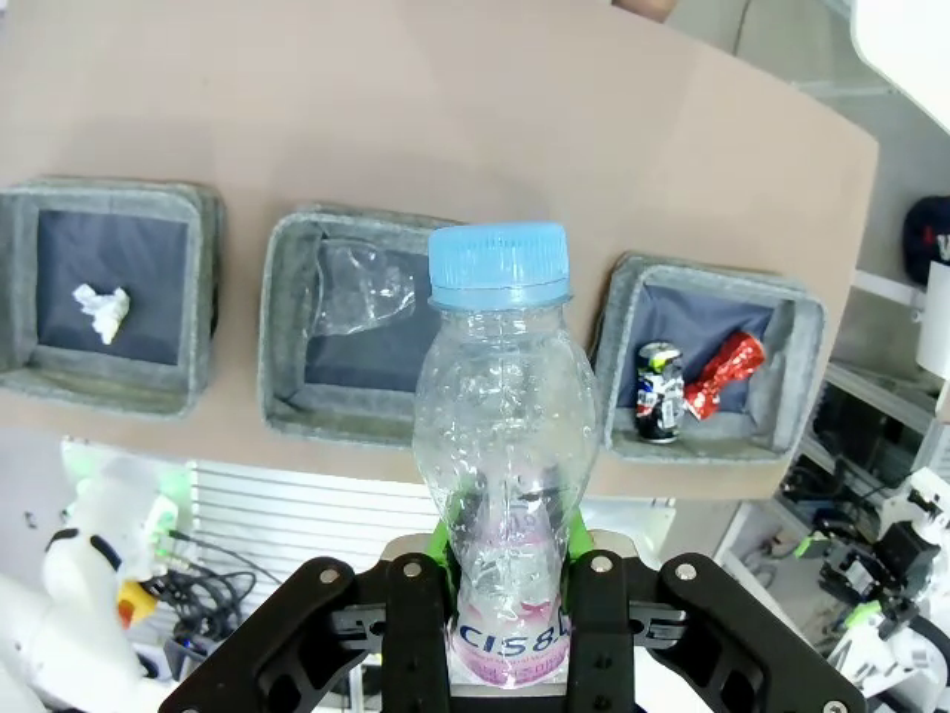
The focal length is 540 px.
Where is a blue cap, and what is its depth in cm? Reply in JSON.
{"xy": [500, 266], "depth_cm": 10.2}
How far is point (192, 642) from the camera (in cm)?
81.1
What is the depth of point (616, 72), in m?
0.52
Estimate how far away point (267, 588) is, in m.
0.83
